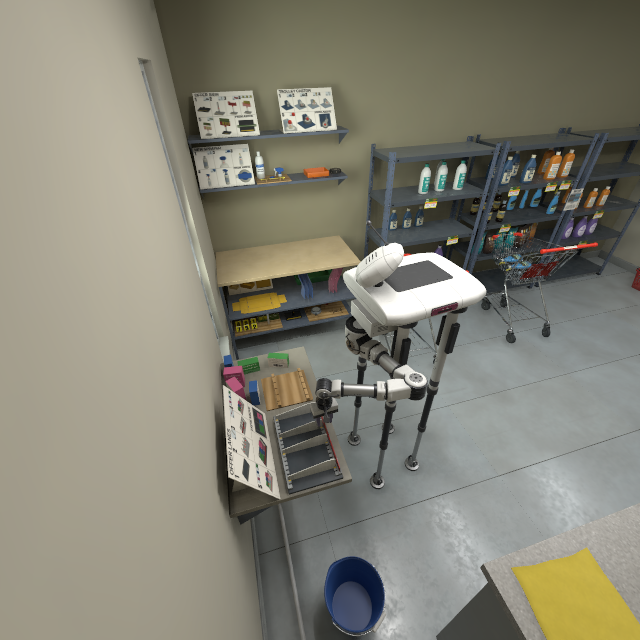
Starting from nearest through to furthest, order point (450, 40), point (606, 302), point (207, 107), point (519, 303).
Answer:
point (207, 107)
point (450, 40)
point (519, 303)
point (606, 302)

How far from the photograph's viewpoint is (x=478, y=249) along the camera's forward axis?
340.6cm

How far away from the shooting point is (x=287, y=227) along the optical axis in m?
3.133

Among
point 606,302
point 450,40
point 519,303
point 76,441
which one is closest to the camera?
point 76,441

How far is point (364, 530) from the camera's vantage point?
195.5 cm

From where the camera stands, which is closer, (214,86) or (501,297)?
(214,86)

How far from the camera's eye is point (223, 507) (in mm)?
1180

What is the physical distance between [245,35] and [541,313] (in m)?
3.754

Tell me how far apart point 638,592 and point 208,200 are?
3224 mm

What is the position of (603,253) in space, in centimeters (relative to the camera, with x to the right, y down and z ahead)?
(392.7, -92.1, 453.1)

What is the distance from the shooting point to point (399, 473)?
2224mm

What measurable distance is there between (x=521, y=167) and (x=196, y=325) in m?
3.747

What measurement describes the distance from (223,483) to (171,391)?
0.659 metres

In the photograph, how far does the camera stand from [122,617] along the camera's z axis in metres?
0.403

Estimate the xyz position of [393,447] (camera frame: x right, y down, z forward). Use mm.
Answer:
(534, 926, 2376)

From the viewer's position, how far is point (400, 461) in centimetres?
229.1

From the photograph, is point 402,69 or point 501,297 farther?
point 501,297

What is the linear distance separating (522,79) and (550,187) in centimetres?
100.1

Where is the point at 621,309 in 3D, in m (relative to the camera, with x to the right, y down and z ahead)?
(3.344, -0.116, 3.627)

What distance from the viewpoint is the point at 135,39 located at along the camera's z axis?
3.948ft

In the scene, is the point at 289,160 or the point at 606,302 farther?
the point at 606,302

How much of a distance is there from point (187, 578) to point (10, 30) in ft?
3.030

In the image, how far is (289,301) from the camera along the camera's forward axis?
3026 millimetres
